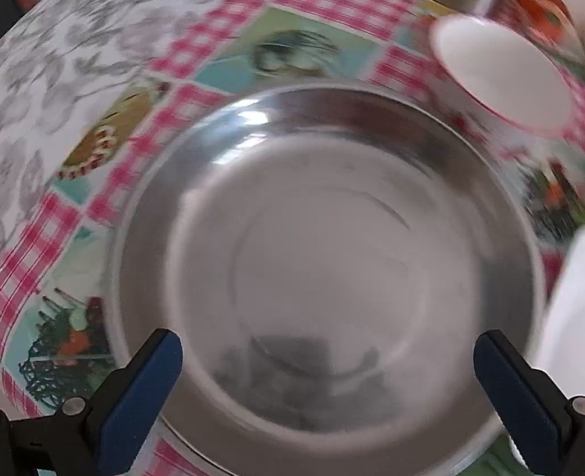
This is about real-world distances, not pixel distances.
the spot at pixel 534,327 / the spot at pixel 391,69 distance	21.7 centimetres
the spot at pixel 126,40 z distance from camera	26.5 centimetres
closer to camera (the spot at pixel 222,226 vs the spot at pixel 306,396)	the spot at pixel 306,396
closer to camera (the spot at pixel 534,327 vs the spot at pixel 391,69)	the spot at pixel 534,327
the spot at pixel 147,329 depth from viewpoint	16.4 centimetres
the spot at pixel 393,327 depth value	18.1 centimetres
